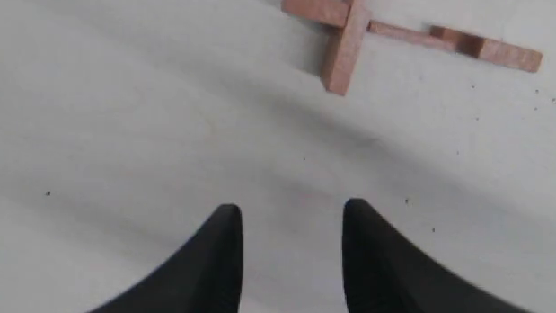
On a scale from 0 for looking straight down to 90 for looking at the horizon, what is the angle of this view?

about 21 degrees

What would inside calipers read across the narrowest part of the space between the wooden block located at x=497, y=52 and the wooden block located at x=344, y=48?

about 2.6cm

